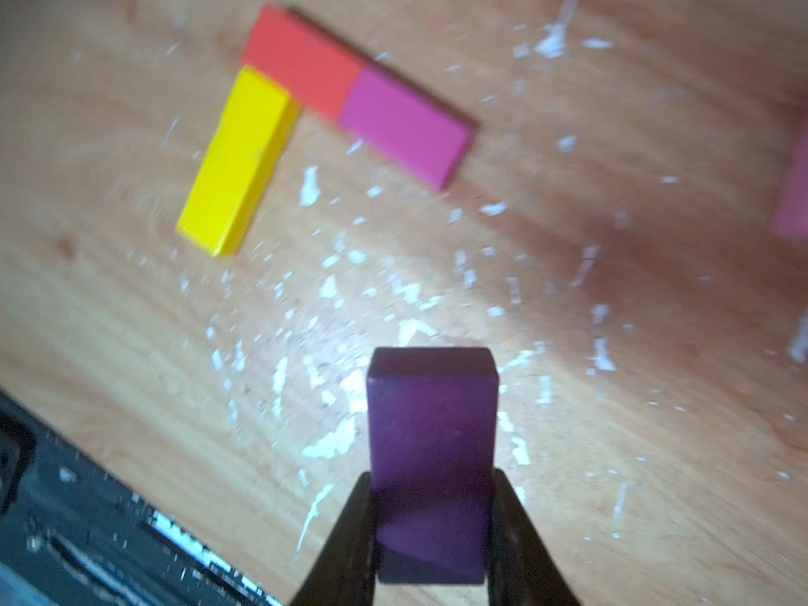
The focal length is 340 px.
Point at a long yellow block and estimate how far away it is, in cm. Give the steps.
Location: (255, 127)
Opposite edges: (204, 249), (273, 82)
Size in the image = √((273 − 204)² + (249 − 82)²) = 181 px
Real size ≈ 9.2 cm
Distance from the camera = focal length × real size / size in the image = 340 × 9.2 / 181 = 17.3 cm
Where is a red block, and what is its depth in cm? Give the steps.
Location: (292, 53)
Opposite edges: (252, 30), (349, 91)
Size in the image = √((349 − 252)² + (91 − 30)²) = 115 px
Real size ≈ 6.0 cm
Distance from the camera = focal length × real size / size in the image = 340 × 6.0 / 115 = 17.7 cm
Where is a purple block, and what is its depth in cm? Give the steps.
Location: (434, 388)
Opposite edges: (371, 466), (492, 466)
Size in the image = 492 − 371 = 121 px
Real size ≈ 2.9 cm
Distance from the camera = focal length × real size / size in the image = 340 × 2.9 / 121 = 8.1 cm
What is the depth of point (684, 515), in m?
0.178
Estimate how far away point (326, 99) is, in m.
0.170
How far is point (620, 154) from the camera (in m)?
0.167
